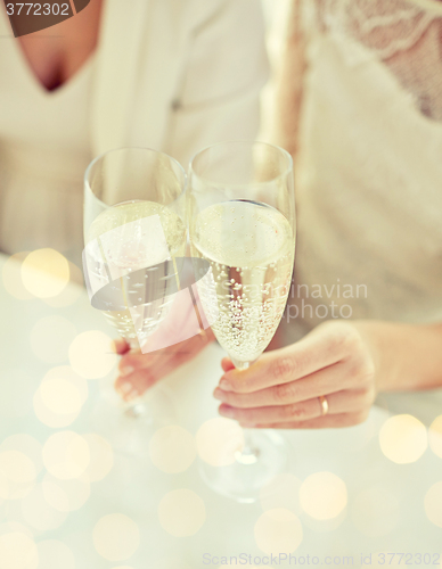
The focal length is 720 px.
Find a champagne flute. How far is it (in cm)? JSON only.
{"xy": [243, 278], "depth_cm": 39.2}
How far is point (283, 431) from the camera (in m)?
0.528
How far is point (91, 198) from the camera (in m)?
0.396
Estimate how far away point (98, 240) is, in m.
0.408
